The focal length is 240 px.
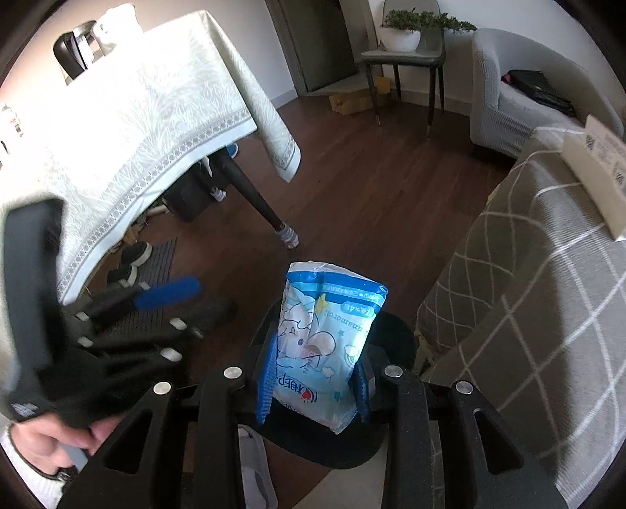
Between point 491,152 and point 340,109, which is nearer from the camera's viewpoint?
point 491,152

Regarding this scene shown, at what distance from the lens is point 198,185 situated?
3.290 ft

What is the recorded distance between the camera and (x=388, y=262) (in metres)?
0.678

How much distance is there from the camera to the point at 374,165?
37.36 inches

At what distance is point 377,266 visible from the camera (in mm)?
680

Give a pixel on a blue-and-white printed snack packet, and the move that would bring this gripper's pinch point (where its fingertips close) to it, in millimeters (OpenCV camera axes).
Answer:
[326, 349], offset (5, -3, -37)

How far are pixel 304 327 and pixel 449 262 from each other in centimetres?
20.0

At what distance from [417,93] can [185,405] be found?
1775mm

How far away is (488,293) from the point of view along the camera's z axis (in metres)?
0.162

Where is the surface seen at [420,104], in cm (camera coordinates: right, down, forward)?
(72.4, -107.5, 123.4)

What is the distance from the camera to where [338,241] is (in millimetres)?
768

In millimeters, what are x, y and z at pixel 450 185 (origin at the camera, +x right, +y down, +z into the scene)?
(531, -302, 780)

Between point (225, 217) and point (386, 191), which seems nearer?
point (386, 191)

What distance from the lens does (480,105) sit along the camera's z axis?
59.7cm

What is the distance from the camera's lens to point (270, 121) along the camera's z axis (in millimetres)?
410

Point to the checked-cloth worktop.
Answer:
[547, 345]

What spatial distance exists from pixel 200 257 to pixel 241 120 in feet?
2.201

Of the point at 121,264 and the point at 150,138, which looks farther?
the point at 121,264

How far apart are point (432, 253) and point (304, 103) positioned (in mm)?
1683
